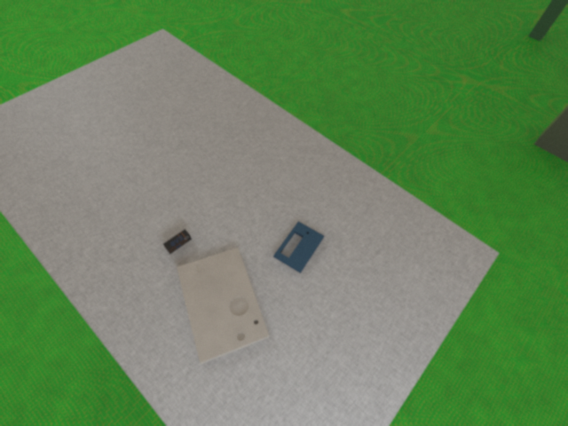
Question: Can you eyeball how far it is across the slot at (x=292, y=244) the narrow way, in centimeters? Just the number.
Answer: 2

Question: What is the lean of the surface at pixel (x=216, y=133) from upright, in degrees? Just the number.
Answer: 90

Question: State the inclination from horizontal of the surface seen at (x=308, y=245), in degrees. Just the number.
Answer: 0

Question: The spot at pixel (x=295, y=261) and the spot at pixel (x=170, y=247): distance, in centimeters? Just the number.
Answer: 26

